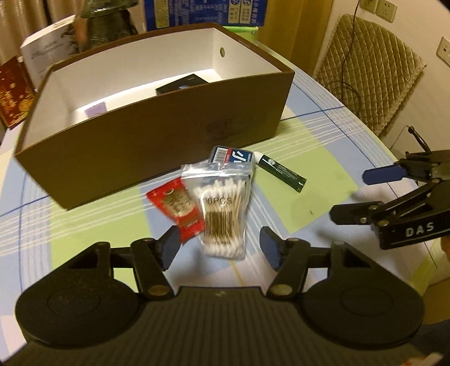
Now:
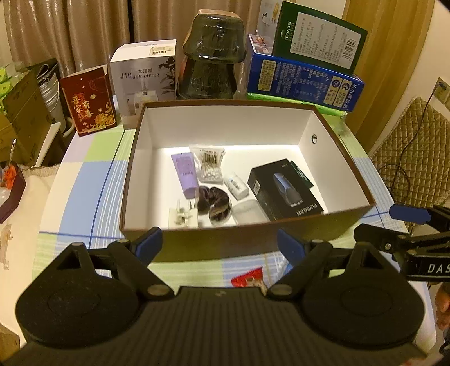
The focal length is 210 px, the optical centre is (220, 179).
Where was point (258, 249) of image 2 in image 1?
[171, 157]
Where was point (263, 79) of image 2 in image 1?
[159, 16]
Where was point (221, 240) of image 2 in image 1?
[111, 142]
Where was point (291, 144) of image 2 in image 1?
[205, 69]
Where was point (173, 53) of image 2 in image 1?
[71, 21]
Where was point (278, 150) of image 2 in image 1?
hidden
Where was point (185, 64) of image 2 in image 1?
[86, 27]
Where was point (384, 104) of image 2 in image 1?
[310, 29]
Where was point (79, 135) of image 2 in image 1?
[10, 129]
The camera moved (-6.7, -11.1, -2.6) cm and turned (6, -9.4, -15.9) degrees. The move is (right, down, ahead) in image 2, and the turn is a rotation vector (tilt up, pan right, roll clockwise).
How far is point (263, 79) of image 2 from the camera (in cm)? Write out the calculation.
In image 1: (159, 16)
Lens distortion: too large to triangulate
Depth by eye ≈ 40.3 cm
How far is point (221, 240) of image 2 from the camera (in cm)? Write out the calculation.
In image 1: (111, 142)
Lens distortion: too large to triangulate
Depth by eye ≈ 23.4 cm
